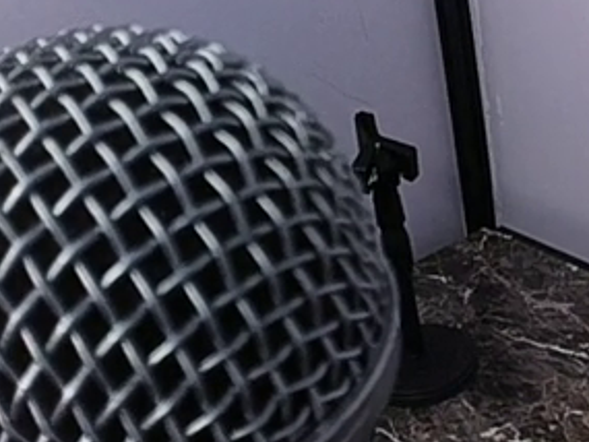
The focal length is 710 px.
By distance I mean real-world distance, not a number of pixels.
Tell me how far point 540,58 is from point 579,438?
0.409 metres

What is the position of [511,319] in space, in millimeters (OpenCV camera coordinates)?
(213, 99, 675)

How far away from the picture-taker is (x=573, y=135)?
711 mm

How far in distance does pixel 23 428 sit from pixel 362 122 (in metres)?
0.529

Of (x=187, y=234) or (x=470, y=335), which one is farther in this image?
(x=470, y=335)

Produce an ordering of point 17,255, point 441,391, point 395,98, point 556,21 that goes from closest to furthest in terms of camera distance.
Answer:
1. point 17,255
2. point 441,391
3. point 556,21
4. point 395,98

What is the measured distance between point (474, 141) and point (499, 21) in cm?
16.2

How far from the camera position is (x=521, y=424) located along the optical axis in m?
0.544

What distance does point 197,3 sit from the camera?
0.676 m

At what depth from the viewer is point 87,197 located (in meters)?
0.052

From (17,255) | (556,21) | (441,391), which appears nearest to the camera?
(17,255)

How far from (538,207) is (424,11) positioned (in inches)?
10.70

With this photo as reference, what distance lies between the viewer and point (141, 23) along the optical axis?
65.6 centimetres

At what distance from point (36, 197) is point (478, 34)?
809mm

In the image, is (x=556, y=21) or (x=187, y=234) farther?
(x=556, y=21)

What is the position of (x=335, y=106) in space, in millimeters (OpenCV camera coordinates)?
(45, -127, 779)

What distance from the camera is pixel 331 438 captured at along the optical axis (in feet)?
0.188

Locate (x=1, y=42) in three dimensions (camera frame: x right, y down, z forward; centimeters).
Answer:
(-27.3, -15.8, 60.1)

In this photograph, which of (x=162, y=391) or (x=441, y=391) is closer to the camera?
(x=162, y=391)

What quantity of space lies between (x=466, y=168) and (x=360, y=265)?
843 millimetres

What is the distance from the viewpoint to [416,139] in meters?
0.843

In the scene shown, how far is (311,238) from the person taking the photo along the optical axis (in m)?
0.057

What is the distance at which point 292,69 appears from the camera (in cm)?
74.3
